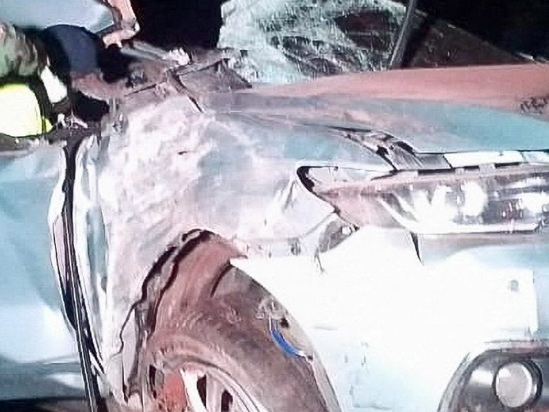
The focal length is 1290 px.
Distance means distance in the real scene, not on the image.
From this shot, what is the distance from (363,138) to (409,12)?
4.20ft

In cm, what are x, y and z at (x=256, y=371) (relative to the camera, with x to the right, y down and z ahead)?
(-4, 40, 314)

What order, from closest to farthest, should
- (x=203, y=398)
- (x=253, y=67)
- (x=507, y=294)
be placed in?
(x=507, y=294) < (x=203, y=398) < (x=253, y=67)

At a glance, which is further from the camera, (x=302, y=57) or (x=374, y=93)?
(x=302, y=57)

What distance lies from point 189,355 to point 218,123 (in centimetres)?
60

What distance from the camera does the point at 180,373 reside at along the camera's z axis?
3.39 m

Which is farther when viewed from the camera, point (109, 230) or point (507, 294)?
point (109, 230)

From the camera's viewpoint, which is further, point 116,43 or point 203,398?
point 116,43

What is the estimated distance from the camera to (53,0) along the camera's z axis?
13.3 ft

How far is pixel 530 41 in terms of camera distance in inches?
287

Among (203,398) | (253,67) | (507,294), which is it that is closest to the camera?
(507,294)

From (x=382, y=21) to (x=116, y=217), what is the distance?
1.50m

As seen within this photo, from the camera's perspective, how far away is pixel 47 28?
13.2 feet

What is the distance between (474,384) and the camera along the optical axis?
2842 mm

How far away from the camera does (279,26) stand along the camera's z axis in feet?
14.2

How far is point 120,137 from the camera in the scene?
3515mm

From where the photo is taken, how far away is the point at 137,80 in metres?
3.68

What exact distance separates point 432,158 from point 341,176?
216mm

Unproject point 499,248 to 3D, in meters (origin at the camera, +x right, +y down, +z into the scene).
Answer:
(0.49, 0.09, 2.82)

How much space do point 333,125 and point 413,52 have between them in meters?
1.46

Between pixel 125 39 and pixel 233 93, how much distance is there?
2.25ft

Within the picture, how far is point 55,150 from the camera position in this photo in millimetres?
3622

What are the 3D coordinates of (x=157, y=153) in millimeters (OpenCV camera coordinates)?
(-314, -140, 3426)
